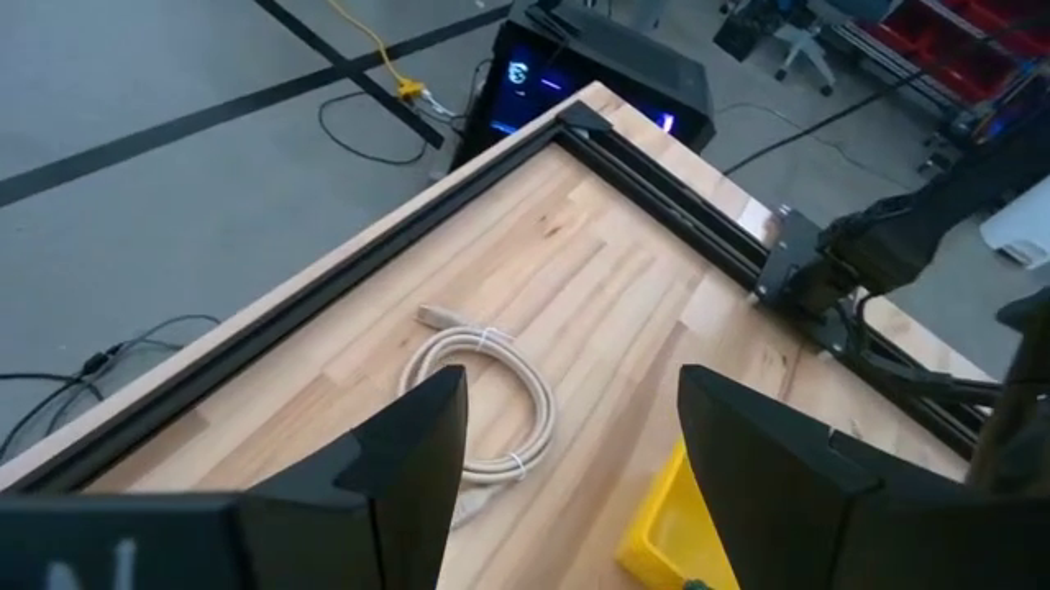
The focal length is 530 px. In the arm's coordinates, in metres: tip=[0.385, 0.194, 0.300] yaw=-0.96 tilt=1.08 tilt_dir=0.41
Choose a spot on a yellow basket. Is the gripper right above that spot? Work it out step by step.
Yellow basket: at (668, 530)
Going straight down, the gripper lands: below the image
Offset right in the image ≈ 0.213 m
Offset up in the image ≈ 0.073 m
Image right, in the arm's axes = (cos(yaw), sin(yaw)) = (cos(-0.96), sin(-0.96)) = (0.574, -0.819)
Image up, in the arm's axes = (-sin(yaw), cos(yaw)) = (0.819, 0.574)
Move = offset right * image right + offset up * image up = 0.213 * (0.574, -0.819) + 0.073 * (0.819, 0.574) = (0.182, -0.133) m
Target = tip + move = (0.385, 0.194) + (0.182, -0.133) = (0.567, 0.061) m
Distance to move = sqrt(0.182^2 + (-0.133)^2) = 0.225 m
Lined up (within 0.02 m)? 0.225 >= 0.02, so no
